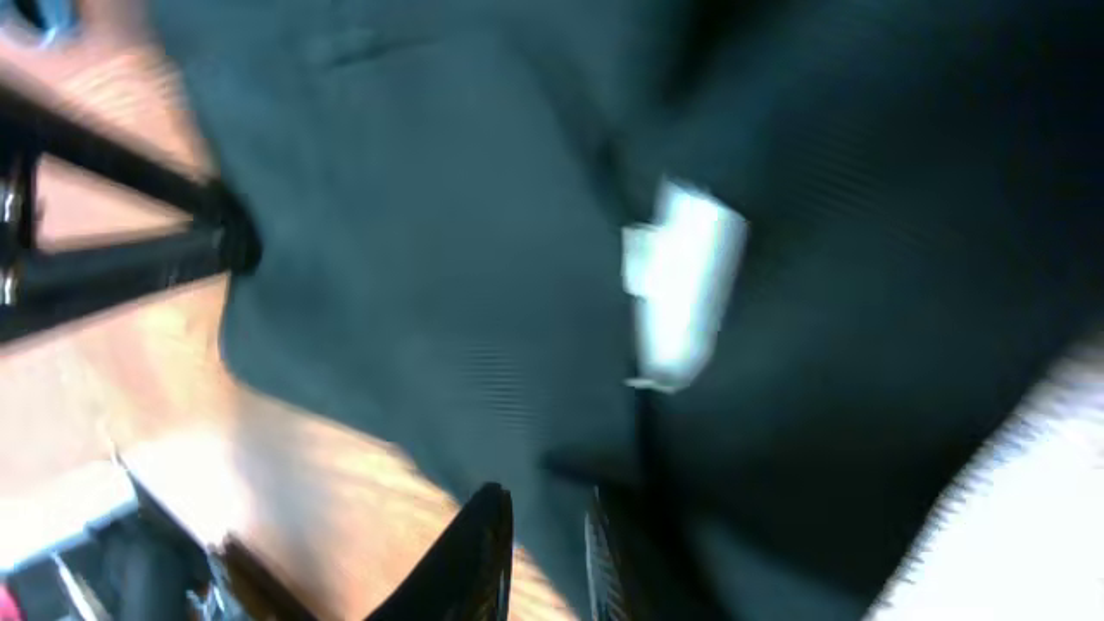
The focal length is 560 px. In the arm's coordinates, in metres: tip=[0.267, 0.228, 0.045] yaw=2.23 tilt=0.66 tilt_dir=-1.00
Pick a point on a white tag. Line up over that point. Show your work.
White tag: pixel (682, 285)
Going straight down, the gripper lands at: (669, 402)
Error right in the image: about 0.000 m
Error up in the image: about 0.029 m
Image right, in the arm's axes = (cos(yaw), sin(yaw)) = (cos(2.23), sin(2.23)) = (-0.612, 0.790)
Image up, in the arm's axes = (-sin(yaw), cos(yaw)) = (-0.790, -0.612)
Move = error right * image right + error up * image up = 0.000 * (-0.612, 0.790) + 0.029 * (-0.790, -0.612) = (-0.023, -0.018) m
Target = tip + move = (0.267, 0.228) + (-0.023, -0.018) = (0.244, 0.210) m
Distance to move = sqrt((-0.023)^2 + (-0.018)^2) = 0.029 m
Lined up already (within 0.02 m)? 0.029 >= 0.02, so no
